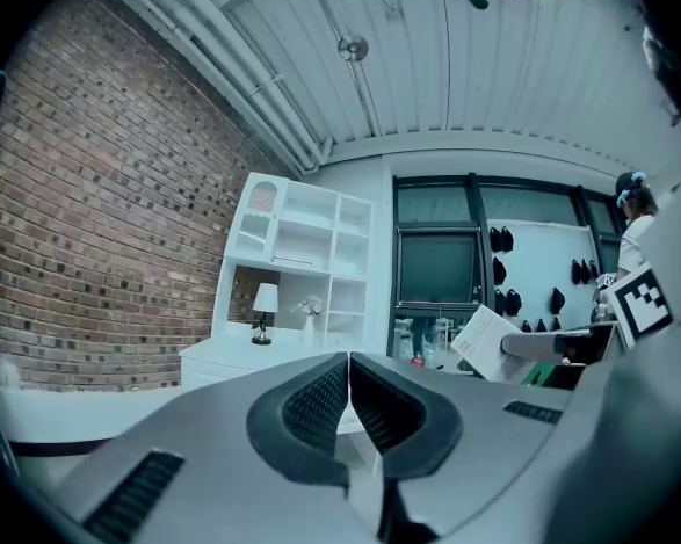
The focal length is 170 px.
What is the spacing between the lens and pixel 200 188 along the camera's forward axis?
97.7cm

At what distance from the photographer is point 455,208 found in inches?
65.77

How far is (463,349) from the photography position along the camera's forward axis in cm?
20.5

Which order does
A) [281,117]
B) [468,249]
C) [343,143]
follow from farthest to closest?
[343,143], [468,249], [281,117]

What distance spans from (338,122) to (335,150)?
0.329 metres

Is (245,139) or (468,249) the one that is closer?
(245,139)

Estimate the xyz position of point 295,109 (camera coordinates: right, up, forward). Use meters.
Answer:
(-0.480, 1.661, 1.372)

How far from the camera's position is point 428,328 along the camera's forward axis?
4.923 feet

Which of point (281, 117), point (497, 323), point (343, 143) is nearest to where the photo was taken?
point (497, 323)

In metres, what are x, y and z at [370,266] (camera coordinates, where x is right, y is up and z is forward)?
(0.221, 0.042, 1.271)

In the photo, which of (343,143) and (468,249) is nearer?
(468,249)

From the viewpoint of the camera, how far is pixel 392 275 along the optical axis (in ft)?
5.344

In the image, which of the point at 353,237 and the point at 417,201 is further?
the point at 417,201

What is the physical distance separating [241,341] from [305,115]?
2168 millimetres

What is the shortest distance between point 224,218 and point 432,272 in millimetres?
1917

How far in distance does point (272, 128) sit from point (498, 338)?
2007 mm

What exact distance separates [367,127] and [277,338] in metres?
2.219

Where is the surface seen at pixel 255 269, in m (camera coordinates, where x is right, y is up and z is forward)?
(-0.779, 0.017, 1.533)

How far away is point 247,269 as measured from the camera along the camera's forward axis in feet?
4.751

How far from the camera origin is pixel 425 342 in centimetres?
148.9

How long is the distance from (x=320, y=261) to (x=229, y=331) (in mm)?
870

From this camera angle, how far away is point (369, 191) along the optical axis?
1633mm

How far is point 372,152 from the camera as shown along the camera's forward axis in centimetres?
166.4
